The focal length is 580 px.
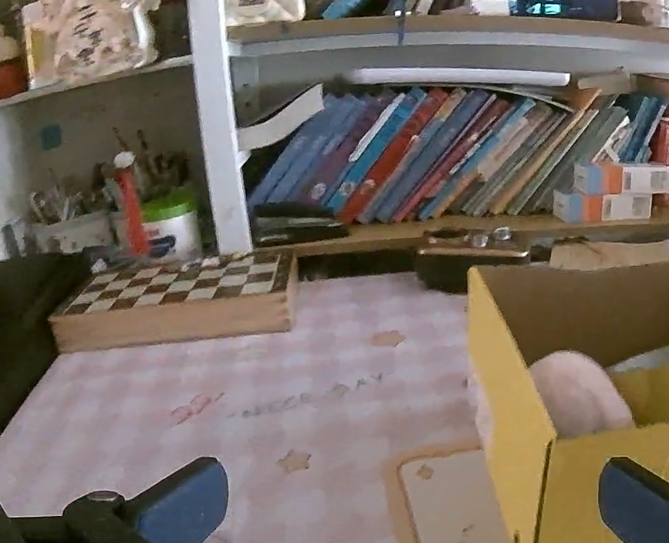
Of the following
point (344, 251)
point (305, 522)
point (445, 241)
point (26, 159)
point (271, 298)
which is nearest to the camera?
point (305, 522)

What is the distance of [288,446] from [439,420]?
12.1 centimetres

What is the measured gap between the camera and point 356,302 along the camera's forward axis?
0.67m

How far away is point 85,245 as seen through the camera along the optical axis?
882 millimetres

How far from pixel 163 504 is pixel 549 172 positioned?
2.639ft

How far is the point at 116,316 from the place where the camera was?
0.61m

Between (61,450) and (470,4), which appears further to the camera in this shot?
(470,4)

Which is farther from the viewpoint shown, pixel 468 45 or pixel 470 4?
pixel 468 45

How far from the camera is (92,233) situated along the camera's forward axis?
88.5cm

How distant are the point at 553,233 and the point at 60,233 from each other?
753mm

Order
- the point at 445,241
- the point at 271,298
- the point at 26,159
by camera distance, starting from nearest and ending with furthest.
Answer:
the point at 271,298, the point at 445,241, the point at 26,159

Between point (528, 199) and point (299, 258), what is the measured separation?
1.136 ft

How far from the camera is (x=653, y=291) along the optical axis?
41.4cm

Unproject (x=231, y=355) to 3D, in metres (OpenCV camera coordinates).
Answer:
(-0.106, 0.084, 0.581)

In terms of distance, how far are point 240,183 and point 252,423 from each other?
35.0 centimetres

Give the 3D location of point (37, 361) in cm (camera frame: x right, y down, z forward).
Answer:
(-33.9, 9.2, 58.8)

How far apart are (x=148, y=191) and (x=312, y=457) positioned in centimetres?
61.0

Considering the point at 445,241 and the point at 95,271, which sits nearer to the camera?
the point at 445,241

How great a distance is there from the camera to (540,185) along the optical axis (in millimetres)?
810

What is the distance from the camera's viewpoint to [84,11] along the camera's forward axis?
624 mm

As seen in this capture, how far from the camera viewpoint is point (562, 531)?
24.4cm

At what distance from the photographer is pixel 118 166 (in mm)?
724

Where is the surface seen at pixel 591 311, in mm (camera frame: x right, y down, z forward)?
(201, 29, 422)
